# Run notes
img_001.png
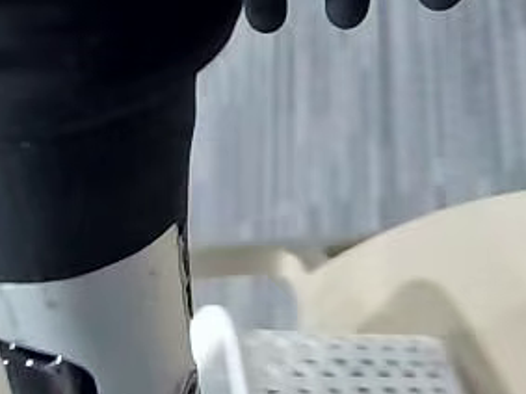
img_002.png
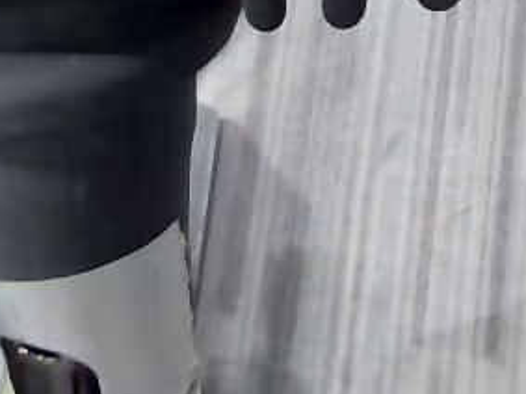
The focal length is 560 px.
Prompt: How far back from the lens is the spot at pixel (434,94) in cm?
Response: Around 62.4 cm.

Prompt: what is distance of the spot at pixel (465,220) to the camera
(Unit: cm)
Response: It's about 59.3 cm away.

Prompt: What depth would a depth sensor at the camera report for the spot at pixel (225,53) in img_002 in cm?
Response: Close to 75.2 cm.

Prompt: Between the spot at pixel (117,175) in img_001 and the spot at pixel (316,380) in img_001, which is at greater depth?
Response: The spot at pixel (316,380) in img_001 is deeper.

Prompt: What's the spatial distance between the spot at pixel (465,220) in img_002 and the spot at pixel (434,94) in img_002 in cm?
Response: I'd say 14.6 cm.

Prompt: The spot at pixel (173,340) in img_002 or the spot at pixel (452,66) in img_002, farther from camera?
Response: The spot at pixel (452,66) in img_002 sits farther back.

